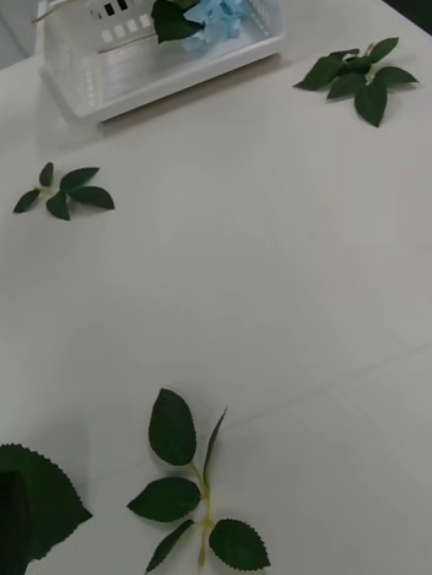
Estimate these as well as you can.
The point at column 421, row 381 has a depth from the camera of 37.9cm.
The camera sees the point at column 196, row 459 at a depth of 39.7cm.
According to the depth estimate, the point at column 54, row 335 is 51.8cm from the camera.
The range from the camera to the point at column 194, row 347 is 45.9cm.
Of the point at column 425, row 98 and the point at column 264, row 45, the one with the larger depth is the point at column 264, row 45.
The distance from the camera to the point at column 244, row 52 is 66.7cm.
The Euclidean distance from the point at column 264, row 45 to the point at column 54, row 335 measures 48.6cm.
